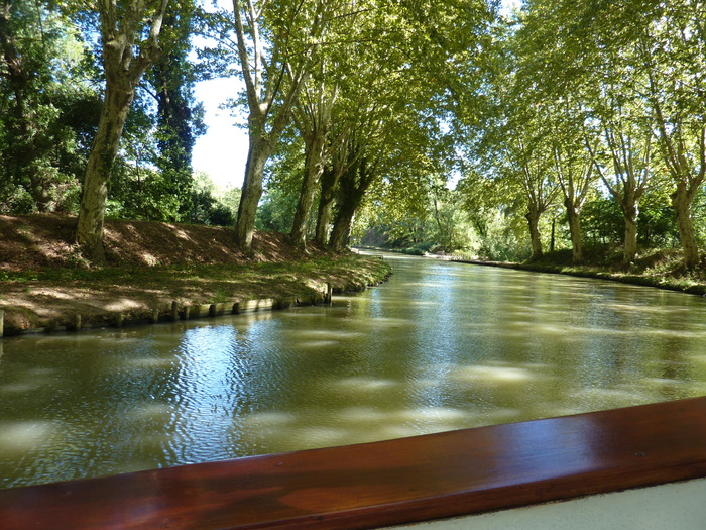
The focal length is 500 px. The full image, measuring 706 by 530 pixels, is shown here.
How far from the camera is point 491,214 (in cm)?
4416

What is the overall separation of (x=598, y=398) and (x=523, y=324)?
14.9ft

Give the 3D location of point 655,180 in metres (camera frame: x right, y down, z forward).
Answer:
(13.81, -3.87, 22.73)

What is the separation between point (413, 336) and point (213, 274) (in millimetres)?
5824

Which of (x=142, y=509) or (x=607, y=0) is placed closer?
(x=142, y=509)

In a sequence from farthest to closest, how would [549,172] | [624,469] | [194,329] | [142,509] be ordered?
[549,172] → [194,329] → [624,469] → [142,509]

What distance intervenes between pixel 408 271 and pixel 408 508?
83.4ft

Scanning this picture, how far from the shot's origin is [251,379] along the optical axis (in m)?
5.13

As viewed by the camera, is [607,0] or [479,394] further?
[607,0]

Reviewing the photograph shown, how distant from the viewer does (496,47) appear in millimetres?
12484

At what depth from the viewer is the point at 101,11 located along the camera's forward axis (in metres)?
10.3

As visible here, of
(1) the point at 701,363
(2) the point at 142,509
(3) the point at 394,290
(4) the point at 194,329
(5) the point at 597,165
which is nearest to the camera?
(2) the point at 142,509

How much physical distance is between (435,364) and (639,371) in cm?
241

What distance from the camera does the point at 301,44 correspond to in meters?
12.2

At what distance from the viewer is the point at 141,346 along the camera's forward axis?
21.0 feet

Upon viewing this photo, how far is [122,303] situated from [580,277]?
22.6 meters

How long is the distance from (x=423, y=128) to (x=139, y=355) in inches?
698

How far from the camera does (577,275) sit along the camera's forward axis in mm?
25562

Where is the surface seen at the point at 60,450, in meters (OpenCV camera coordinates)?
(-1.95, 1.24, 3.31)

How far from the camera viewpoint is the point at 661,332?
8.66 m

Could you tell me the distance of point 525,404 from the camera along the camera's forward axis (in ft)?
14.7

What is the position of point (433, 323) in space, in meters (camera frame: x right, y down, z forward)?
(1.46, 1.06, 9.03)

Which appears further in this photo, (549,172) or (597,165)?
(549,172)
